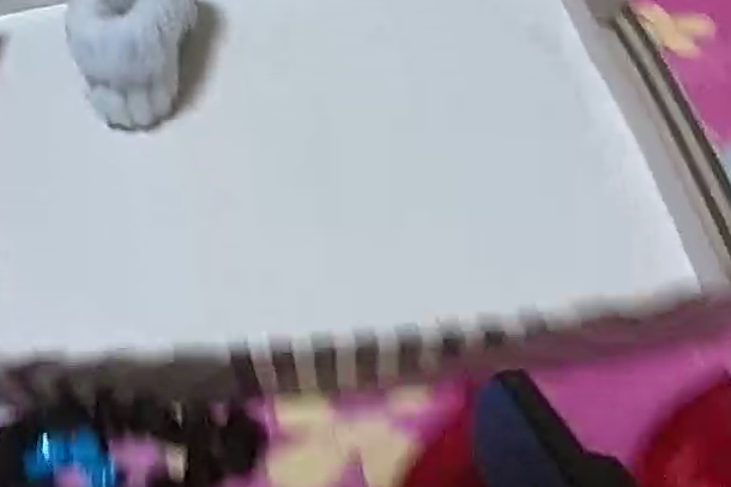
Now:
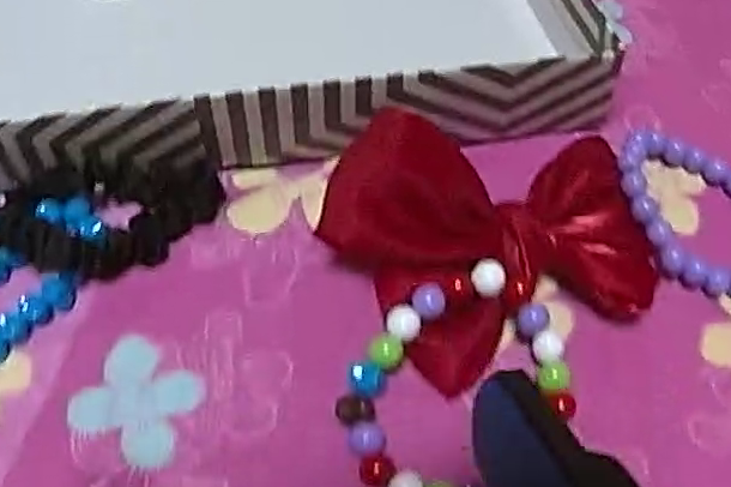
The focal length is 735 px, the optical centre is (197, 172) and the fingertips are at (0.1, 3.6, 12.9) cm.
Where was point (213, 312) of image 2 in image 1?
out of view
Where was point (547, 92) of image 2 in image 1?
[675, 328]
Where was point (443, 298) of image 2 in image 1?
out of view
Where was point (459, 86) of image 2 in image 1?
[571, 338]
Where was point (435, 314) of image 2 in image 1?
out of view
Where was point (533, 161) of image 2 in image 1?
[642, 401]
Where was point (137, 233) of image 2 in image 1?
out of view
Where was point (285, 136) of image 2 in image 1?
[345, 379]
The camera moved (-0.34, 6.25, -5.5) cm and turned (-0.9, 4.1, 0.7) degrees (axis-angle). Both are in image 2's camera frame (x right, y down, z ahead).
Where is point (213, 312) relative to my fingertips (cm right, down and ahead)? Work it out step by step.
Same point in image 1: out of view, so can't triangulate
Depth by eye ≈ 21.9 cm
Right of the camera = (x − centre x) × depth ÷ focal length = (213 − 197) × 21.9 ÷ 735 = 0.5 cm
Down from the camera = (y − centre y) × depth ÷ focal length = (312 − 172) × 21.9 ÷ 735 = 4.2 cm
From the fingertips = (right, down, depth) − fingertips = (0.5, 4.2, 21.9) − (0.1, 3.6, 12.9) = (0.4, 0.6, 9.0) cm
Between the fingers? no
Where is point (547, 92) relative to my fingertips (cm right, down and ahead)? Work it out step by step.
Same point in image 1: (675, 328)
Lens distortion: too large to triangulate
Depth by eye ≈ 22.7 cm
Right of the camera ≈ 11.8 cm
Down from the camera ≈ -2.7 cm
From the fingertips = (right, down, depth) − fingertips = (11.8, -2.7, 22.7) − (0.1, 3.6, 12.9) = (11.7, -6.3, 9.8) cm
Between the fingers? no
